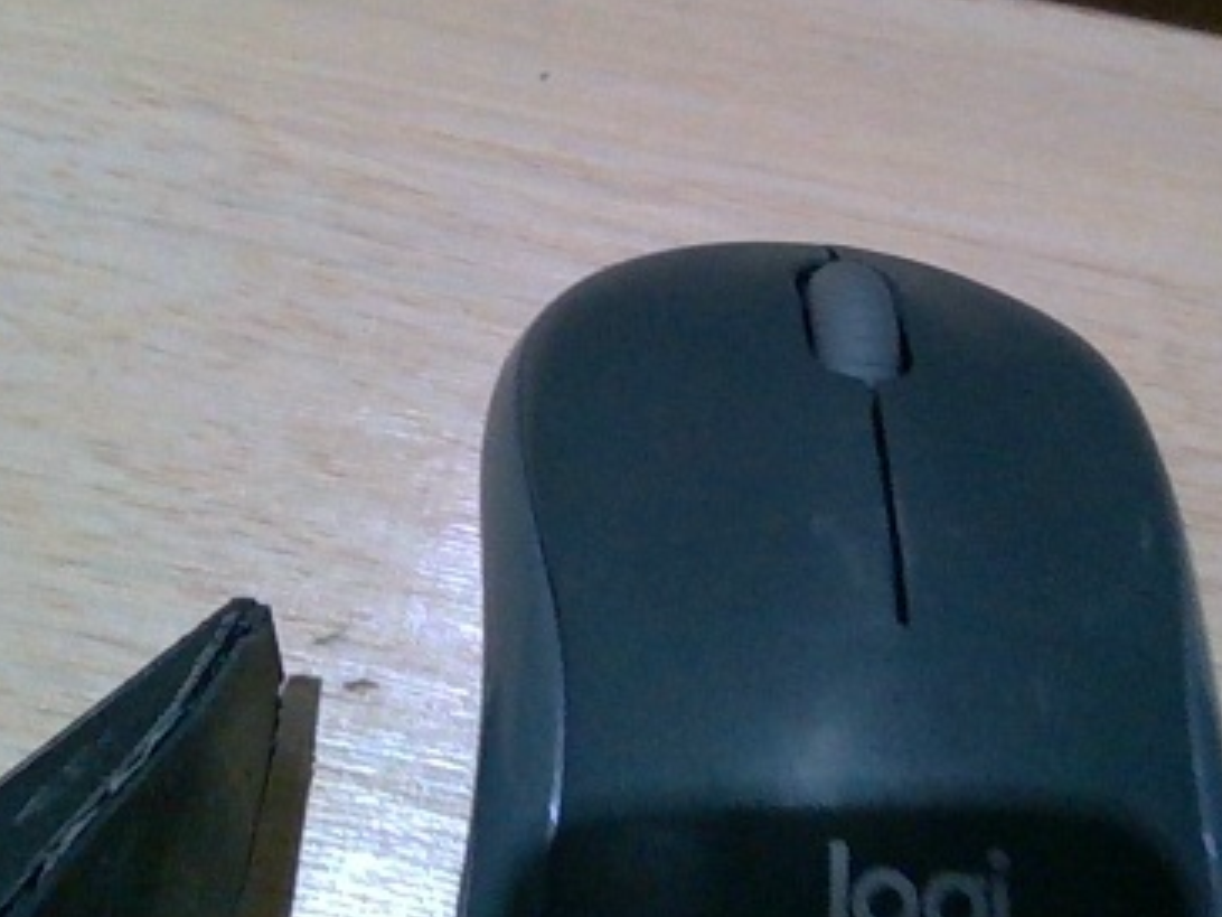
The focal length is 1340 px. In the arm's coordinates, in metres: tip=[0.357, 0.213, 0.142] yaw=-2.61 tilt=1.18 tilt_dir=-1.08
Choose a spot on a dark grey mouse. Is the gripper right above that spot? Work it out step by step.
Dark grey mouse: at (854, 676)
Spot straight below the gripper: (807, 655)
Error right in the image ≈ 0.000 m
Error up in the image ≈ -0.007 m
Image right, in the arm's axes = (cos(yaw), sin(yaw)) = (cos(-2.61), sin(-2.61)) = (-0.862, -0.507)
Image up, in the arm's axes = (-sin(yaw), cos(yaw)) = (0.507, -0.862)
Move = error right × image right + error up × image up = 0.000 × (-0.862, -0.507) + (-0.007) × (0.507, -0.862) = (-0.004, 0.006) m
Target = tip + move = (0.357, 0.213) + (-0.004, 0.006) = (0.353, 0.219) m
Length of the move = √((-0.004)² + 0.006²) = 0.007 m
Lined up (within 0.02 m)? 0.007 < 0.02, so yes
